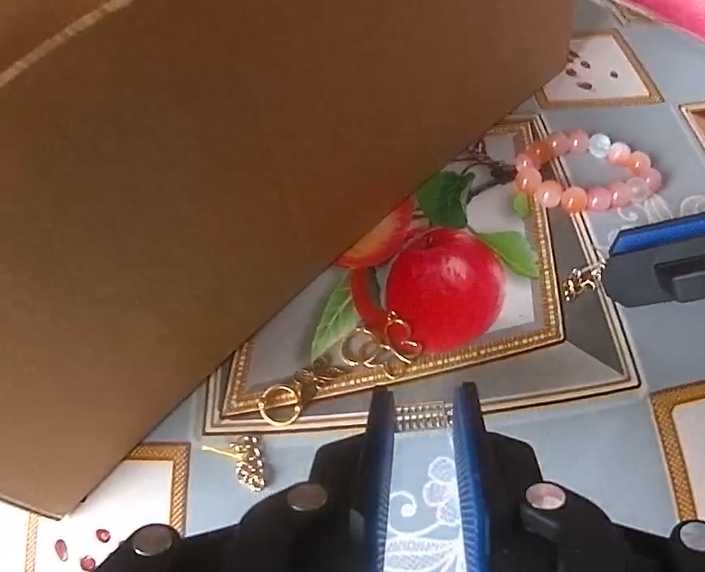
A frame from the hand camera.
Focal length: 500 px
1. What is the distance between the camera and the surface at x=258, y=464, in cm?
Roughly 14.1 centimeters from the viewpoint.
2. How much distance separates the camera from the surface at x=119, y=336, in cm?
The surface at x=119, y=336 sits about 12.0 centimeters away.
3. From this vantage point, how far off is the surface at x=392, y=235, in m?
0.182 meters.
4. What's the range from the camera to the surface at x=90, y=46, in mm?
Somewhere near 73 millimeters.
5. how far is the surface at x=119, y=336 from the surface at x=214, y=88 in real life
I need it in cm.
~6.6 centimeters
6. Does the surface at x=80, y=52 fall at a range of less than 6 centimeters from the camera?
No.
